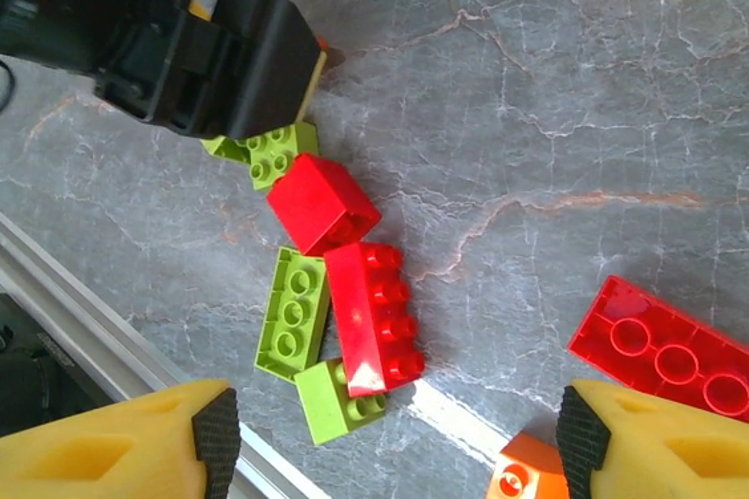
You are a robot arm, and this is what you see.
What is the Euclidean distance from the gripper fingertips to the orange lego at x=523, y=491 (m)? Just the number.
0.117
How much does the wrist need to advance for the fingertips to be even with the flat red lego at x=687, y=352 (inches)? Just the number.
2.5
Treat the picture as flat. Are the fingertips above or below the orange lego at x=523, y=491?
above
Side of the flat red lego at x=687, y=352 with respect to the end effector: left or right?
right
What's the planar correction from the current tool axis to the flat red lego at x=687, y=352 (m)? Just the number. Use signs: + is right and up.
0.096, -0.045
